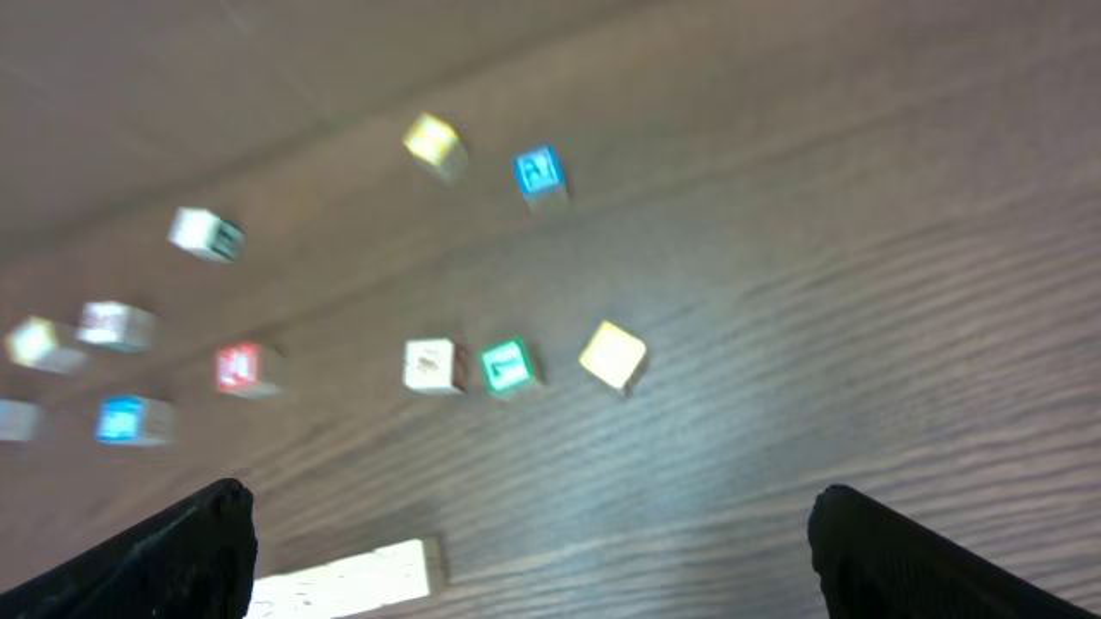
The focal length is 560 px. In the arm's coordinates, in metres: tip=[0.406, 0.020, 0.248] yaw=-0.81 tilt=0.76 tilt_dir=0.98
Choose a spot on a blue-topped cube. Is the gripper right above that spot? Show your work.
Blue-topped cube: pixel (541, 179)
Where the gripper would land: (634, 495)
Gap right in the picture: about -0.055 m
Gap up in the picture: about 0.207 m
Picture right, in the arm's axes = (cos(yaw), sin(yaw)) = (cos(-0.81), sin(-0.81)) = (0.689, -0.724)
Picture up, in the arm's axes = (-sin(yaw), cos(yaw)) = (0.724, 0.689)
Move = gap right * picture right + gap up * picture up = -0.055 * (0.689, -0.724) + 0.207 * (0.724, 0.689) = (0.112, 0.182) m
New position = tip + move = (0.406, 0.020) + (0.112, 0.182) = (0.518, 0.202) m
Length of the move = sqrt(0.112^2 + 0.182^2) = 0.214 m
Lined up (within 0.02 m)? 0.214 >= 0.02, so no
